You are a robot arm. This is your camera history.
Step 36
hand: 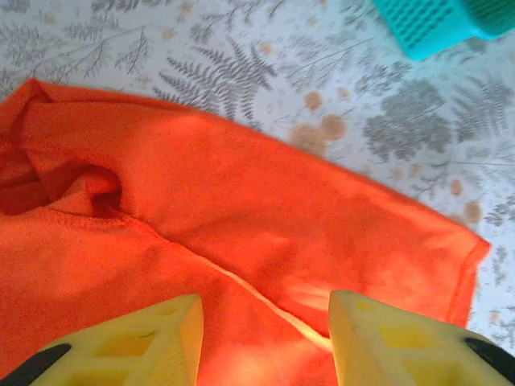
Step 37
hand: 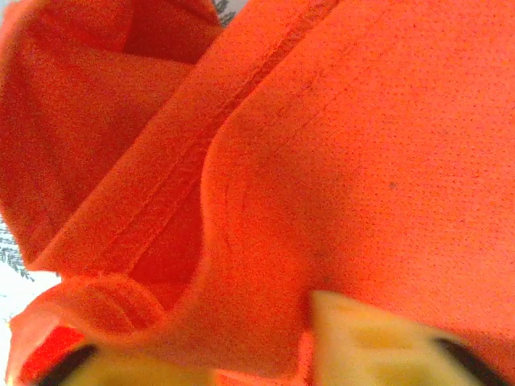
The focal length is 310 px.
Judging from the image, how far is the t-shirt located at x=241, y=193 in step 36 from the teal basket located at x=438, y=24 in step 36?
approx. 0.297m
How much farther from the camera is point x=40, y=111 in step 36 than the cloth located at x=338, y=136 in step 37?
0.169m
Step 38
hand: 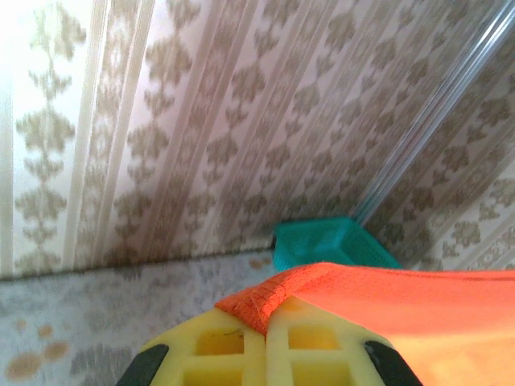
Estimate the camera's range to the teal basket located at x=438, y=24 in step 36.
approx. 0.352m
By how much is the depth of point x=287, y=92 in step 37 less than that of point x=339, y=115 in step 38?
0.618m
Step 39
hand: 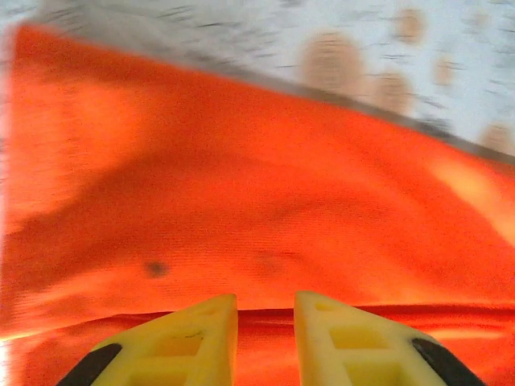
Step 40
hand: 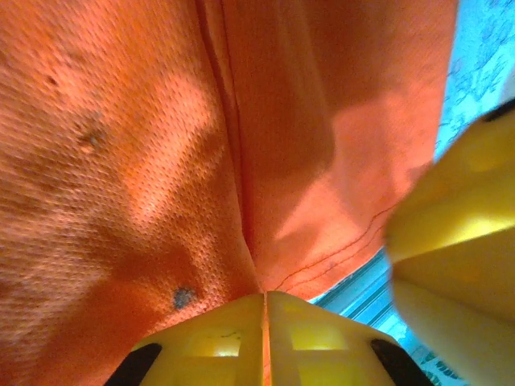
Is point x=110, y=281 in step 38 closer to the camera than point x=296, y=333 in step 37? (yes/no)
no
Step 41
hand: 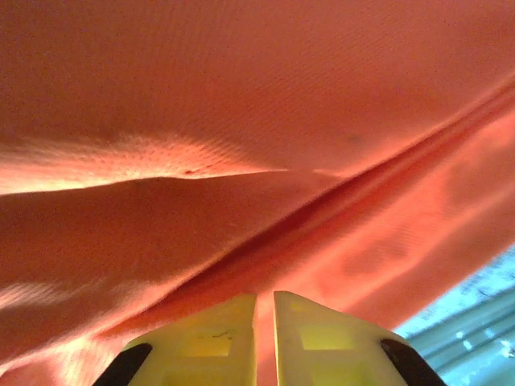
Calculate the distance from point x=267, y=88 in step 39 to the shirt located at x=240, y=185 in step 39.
approx. 0.047m
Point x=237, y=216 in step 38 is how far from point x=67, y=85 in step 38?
approx. 0.438m
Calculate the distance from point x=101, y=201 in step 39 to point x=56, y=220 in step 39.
approx. 0.017m
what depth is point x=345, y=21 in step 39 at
approx. 0.154m
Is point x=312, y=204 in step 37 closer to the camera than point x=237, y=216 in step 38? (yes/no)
yes
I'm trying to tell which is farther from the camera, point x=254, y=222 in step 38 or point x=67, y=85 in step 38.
point x=254, y=222 in step 38
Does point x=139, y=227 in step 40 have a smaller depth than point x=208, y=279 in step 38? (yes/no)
yes
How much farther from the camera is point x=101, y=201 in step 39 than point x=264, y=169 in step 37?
0.037m
